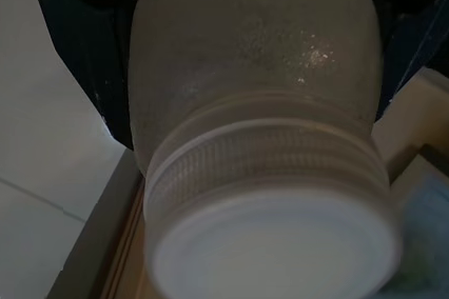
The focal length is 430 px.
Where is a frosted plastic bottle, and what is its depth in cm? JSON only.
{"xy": [255, 46], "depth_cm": 6.5}
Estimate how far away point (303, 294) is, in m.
0.073
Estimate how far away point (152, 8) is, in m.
0.072
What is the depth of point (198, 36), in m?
0.067
